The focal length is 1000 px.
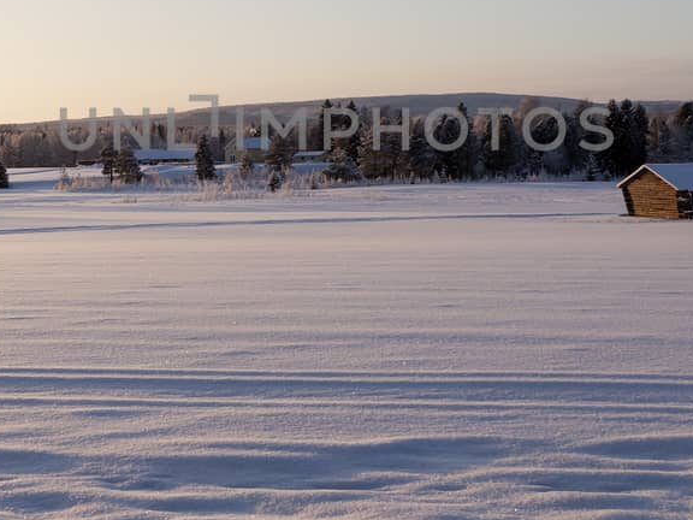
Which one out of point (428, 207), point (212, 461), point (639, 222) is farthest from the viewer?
point (428, 207)

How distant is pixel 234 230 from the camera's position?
103 feet

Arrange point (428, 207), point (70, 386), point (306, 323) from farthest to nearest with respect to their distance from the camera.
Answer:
point (428, 207)
point (306, 323)
point (70, 386)

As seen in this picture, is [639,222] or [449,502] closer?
[449,502]

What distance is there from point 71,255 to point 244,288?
833 cm

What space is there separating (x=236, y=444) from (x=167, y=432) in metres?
0.49

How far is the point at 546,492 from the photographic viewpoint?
4.88 metres

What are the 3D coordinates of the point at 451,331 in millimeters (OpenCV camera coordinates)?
(980, 641, 9569)

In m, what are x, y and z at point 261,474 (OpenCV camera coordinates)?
(-0.43, 1.06, 5.24)

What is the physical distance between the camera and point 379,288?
44.3 feet

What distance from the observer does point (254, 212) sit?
4388 centimetres

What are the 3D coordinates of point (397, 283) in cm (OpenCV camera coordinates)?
(71, 29, 1414)

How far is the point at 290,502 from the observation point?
4.80m

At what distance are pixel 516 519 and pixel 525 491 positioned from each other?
14.9 inches

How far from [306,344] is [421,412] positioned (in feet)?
8.68

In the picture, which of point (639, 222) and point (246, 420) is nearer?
point (246, 420)

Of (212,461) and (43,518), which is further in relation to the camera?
(212,461)

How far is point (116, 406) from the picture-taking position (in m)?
6.69

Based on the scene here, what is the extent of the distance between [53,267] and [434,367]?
11428mm

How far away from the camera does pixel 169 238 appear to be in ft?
88.7

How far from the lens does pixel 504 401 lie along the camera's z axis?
6662mm

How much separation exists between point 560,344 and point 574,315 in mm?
1908

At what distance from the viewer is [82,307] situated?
38.2ft
